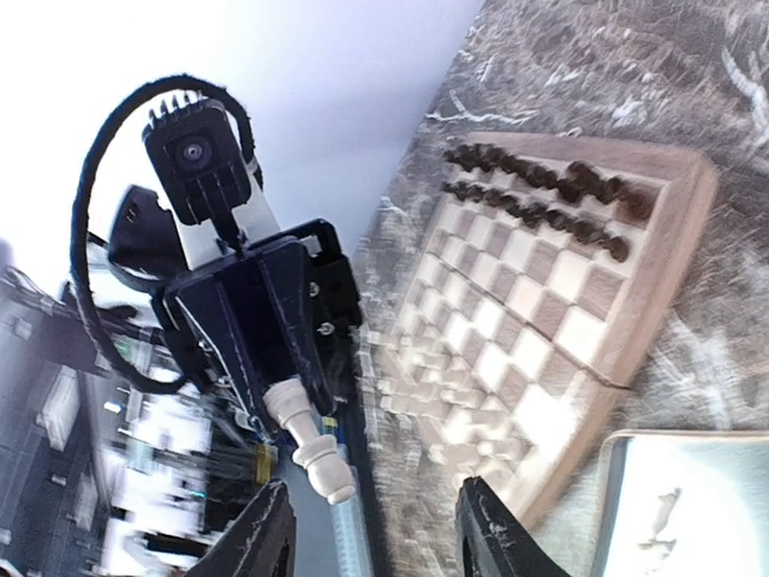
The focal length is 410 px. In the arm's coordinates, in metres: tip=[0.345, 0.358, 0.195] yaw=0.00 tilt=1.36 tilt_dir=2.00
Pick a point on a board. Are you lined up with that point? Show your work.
Board: pixel (522, 335)
Where the gripper would land if it went straight down: (683, 481)
Error right in the picture ≈ -0.075 m
Error up in the picture ≈ 0.127 m
Picture right, in the arm's axes = (cos(yaw), sin(yaw)) = (cos(0.00), sin(0.00)) = (1.000, 0.000)
Picture up, in the arm's axes = (-sin(yaw), cos(yaw)) = (0.000, 1.000)
Move = error right × picture right + error up × picture up = -0.075 × (1.000, 0.000) + 0.127 × (0.000, 1.000) = (-0.075, 0.127) m
New position = tip + move = (0.345, 0.358) + (-0.075, 0.127) = (0.270, 0.485) m
Length of the move = √((-0.075)² + 0.127²) = 0.147 m
Lined up (within 0.02 m)? 0.147 ≥ 0.02, so no
